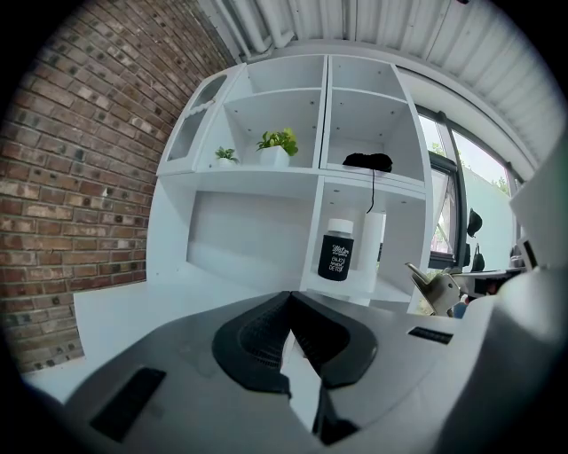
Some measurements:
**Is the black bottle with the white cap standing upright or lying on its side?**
The black bottle is standing upright.

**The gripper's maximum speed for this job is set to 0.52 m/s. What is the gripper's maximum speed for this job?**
The maximum speed is 0.52 m/s.

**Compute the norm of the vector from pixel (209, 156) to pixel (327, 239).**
roughly 19.2 in

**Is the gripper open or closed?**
The gripper's fingers look closed, with their tips together.

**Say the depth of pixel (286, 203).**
roughly 24.7 in

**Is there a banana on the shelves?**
No, there isn't.

